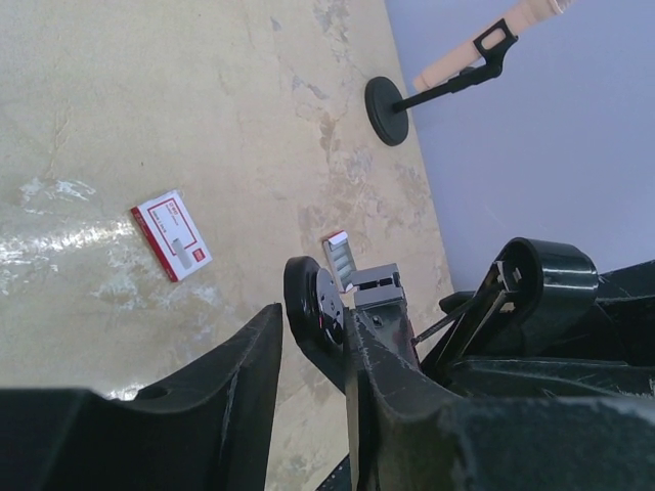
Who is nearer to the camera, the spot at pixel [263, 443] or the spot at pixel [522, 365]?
The spot at pixel [263, 443].

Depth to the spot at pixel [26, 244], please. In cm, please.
Roughly 25.7 centimetres.

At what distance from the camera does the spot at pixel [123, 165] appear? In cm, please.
Roughly 31.4 centimetres.

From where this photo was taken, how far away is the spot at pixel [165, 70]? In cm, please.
Roughly 35.6 centimetres.

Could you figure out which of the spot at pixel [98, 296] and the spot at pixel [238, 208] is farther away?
The spot at pixel [238, 208].

